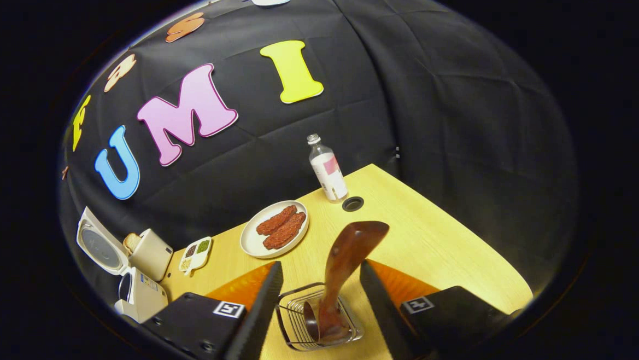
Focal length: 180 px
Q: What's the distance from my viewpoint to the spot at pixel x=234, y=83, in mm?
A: 466
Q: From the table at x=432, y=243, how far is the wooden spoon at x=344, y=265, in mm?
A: 257
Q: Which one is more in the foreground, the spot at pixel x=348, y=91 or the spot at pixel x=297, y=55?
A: spot at pixel x=297, y=55
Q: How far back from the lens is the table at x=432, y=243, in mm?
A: 250
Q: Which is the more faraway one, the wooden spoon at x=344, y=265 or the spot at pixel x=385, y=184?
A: spot at pixel x=385, y=184
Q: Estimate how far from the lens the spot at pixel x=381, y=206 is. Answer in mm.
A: 393
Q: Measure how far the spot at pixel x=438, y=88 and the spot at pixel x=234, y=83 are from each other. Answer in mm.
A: 720
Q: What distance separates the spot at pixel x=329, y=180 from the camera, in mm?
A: 441
